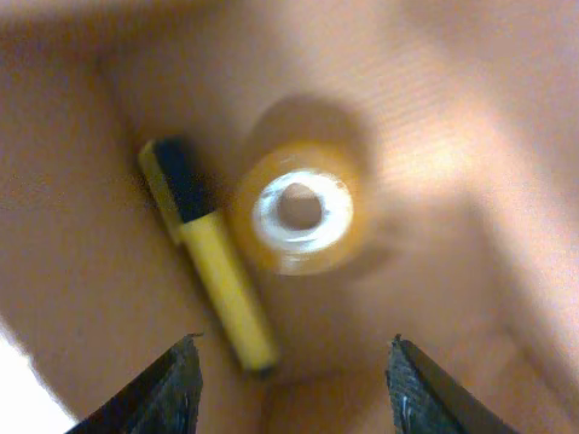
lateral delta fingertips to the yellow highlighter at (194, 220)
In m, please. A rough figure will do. 0.04 metres to the left
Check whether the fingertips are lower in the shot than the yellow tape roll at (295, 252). yes
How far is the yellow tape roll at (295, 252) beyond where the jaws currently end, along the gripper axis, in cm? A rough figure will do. 8 centimetres
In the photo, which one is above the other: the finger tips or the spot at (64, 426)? the finger tips
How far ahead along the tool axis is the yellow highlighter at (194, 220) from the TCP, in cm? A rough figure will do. 8 centimetres
